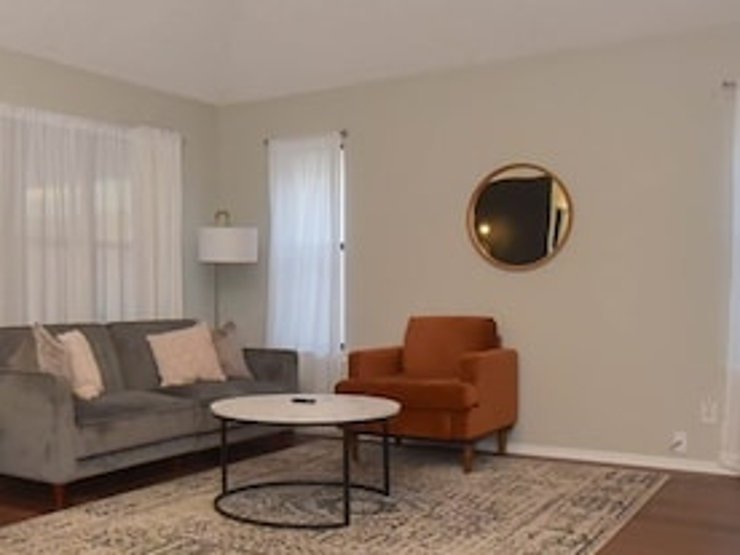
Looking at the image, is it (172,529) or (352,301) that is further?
(352,301)

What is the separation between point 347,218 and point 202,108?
4.96 feet

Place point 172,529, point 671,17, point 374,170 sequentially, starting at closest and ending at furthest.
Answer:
point 172,529, point 671,17, point 374,170

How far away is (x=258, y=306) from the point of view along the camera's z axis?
6468mm

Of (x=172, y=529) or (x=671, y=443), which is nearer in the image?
(x=172, y=529)

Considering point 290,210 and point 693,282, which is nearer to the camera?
point 693,282

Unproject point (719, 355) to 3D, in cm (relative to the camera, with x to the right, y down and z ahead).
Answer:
(192, 45, 502)

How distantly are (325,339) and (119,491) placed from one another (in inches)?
88.3

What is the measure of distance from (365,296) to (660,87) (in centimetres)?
225

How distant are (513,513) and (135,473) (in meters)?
2.13

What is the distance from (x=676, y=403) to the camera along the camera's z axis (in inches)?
201

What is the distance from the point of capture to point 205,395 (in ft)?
16.0

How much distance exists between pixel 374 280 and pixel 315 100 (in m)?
1.41

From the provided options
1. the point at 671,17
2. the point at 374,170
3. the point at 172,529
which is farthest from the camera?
the point at 374,170

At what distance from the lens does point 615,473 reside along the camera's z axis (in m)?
4.93

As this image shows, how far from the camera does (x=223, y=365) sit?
17.8ft

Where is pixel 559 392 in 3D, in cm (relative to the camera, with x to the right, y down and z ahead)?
(114, 72, 540)

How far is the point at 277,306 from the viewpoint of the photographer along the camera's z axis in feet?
20.8

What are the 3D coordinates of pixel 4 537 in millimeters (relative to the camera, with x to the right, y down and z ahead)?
(-1559, 1108, 3381)

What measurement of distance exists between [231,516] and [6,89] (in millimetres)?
2905

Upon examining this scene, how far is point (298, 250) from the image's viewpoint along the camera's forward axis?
6.26m

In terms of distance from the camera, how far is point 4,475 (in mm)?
4291

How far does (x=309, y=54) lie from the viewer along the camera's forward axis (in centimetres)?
595
